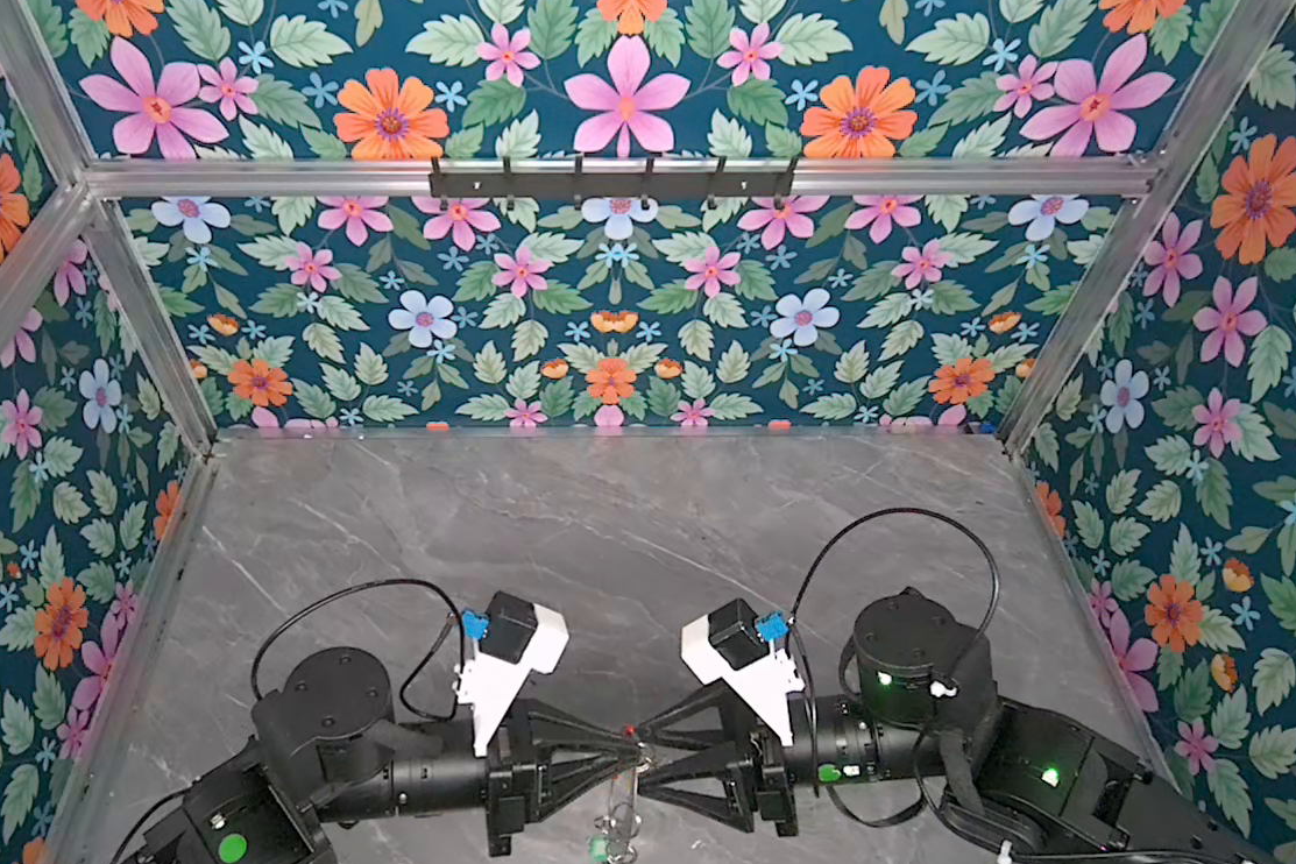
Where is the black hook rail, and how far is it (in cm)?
(575, 181), 94.1 cm
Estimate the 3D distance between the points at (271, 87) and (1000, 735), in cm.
88.5
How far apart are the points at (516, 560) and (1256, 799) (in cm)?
82.6
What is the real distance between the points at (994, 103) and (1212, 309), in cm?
31.8
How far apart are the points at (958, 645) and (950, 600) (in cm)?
65.6
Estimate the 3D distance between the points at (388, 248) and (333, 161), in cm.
12.1
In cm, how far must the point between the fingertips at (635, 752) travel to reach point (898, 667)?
17.6
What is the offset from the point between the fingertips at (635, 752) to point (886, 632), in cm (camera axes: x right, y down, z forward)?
14.1, -8.6, -5.9
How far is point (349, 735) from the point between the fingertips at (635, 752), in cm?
19.5
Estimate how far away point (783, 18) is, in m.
0.837
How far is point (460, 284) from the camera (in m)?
1.086
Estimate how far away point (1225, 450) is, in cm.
88.7
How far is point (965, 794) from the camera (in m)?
0.487
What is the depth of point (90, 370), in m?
1.010
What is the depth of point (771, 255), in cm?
105.2
